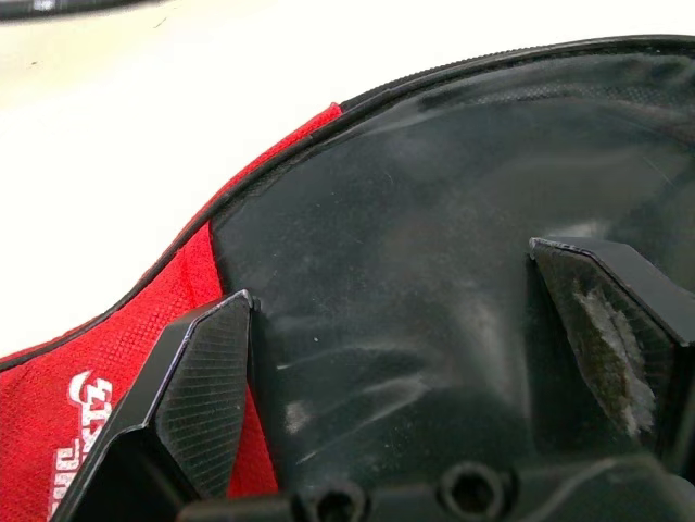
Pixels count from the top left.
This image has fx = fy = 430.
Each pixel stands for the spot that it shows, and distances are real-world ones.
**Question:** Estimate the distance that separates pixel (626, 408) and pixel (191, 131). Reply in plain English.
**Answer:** The Euclidean distance from pixel (626, 408) to pixel (191, 131) measures 0.139 meters.

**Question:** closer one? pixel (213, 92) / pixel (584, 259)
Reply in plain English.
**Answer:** Of the two, pixel (213, 92) and pixel (584, 259), the one nearest the camera is pixel (584, 259).

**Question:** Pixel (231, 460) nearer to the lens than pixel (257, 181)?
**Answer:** yep

